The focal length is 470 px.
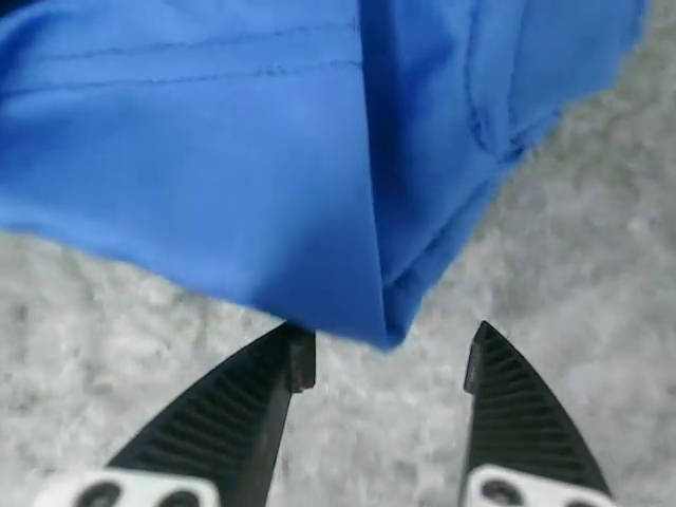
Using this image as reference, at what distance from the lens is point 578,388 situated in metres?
0.14

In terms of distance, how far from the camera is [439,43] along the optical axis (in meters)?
0.10

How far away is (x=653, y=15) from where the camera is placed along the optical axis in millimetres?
99

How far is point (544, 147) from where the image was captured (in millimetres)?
112

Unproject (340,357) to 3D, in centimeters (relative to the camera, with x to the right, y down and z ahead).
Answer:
(-0.2, 3.1, 14.1)

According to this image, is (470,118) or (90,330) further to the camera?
(90,330)

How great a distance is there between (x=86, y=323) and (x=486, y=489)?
0.12 metres

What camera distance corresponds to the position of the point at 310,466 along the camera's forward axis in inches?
6.39

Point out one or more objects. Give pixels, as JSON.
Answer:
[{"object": "blue shirt", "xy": [212, 158]}]

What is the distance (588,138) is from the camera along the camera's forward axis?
0.11 metres

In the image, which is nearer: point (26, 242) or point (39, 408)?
point (26, 242)

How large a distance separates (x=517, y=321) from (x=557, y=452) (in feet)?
0.18

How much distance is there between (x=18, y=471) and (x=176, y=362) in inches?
3.23

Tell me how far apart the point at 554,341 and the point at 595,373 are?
1.8 cm

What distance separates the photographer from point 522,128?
0.10 meters

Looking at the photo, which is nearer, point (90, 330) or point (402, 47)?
point (402, 47)

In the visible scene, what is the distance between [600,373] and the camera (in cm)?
14.1

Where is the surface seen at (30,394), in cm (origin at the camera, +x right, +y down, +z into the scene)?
(-10.0, 4.4, 15.0)
